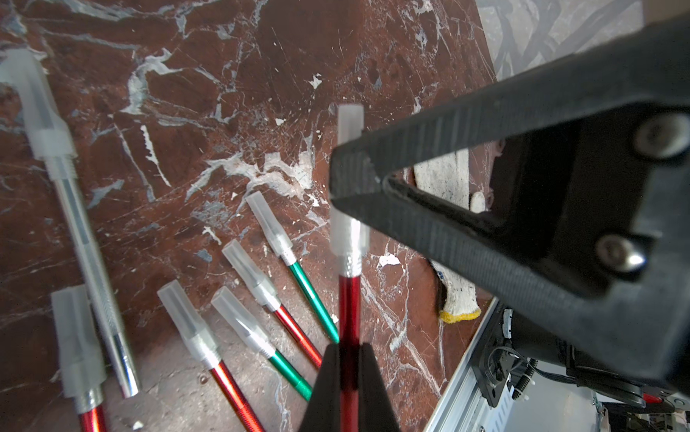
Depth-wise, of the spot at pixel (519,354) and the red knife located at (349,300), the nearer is the red knife located at (349,300).
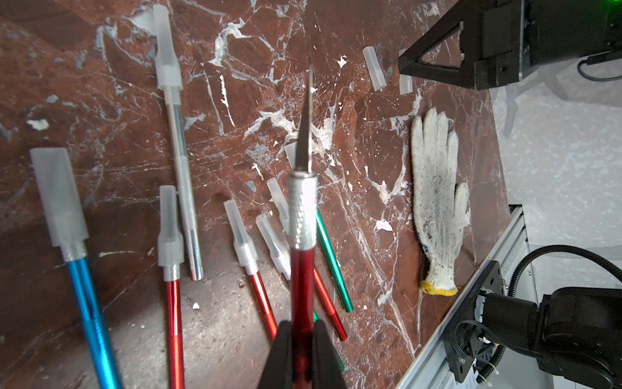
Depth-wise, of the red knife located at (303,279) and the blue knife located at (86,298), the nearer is the red knife.
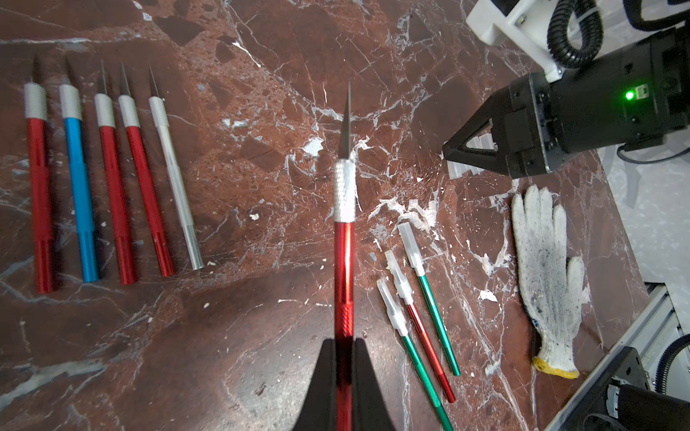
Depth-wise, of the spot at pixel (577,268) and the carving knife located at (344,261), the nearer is the carving knife located at (344,261).
